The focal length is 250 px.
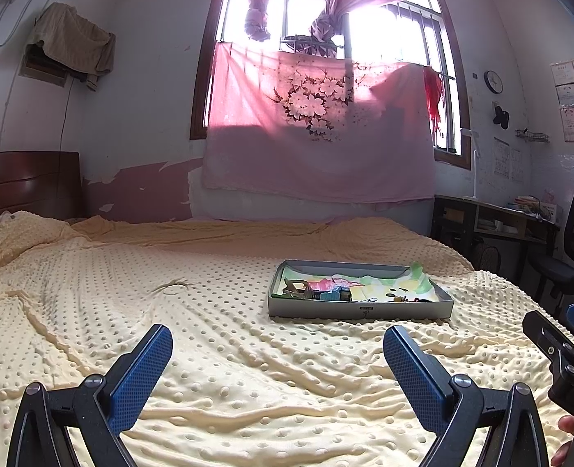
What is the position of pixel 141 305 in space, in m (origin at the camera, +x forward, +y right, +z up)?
(0.386, -0.261, -0.125)

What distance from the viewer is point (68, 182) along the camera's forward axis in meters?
1.110

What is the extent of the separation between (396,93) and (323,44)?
0.527 meters

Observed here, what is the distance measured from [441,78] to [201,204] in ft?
5.957

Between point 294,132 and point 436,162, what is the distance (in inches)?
34.52

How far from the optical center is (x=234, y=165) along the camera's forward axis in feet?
4.269

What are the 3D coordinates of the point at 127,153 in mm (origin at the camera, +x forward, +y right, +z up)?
(1286, -972, 521)

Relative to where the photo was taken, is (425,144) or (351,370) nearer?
(351,370)

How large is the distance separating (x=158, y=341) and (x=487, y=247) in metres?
1.358

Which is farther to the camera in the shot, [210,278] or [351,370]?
[210,278]

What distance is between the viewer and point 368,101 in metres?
1.250

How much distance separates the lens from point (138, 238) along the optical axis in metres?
1.062

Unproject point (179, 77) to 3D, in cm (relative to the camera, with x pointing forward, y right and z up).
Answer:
(120.5, -62.7, 95.5)

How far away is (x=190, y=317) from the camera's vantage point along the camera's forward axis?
1.191ft

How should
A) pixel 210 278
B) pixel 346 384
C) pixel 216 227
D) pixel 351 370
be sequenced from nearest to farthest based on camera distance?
pixel 346 384 → pixel 351 370 → pixel 210 278 → pixel 216 227

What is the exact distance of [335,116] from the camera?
1270 mm

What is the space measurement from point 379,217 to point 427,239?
15.04 inches

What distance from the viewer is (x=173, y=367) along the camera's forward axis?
22.3cm

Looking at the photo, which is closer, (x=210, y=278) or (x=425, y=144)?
(x=210, y=278)

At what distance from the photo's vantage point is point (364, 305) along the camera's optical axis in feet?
1.251

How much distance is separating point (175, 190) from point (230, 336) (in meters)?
1.223

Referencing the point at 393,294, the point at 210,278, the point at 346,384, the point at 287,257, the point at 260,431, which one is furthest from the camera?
the point at 287,257

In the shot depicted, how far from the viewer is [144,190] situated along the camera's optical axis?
4.379 feet
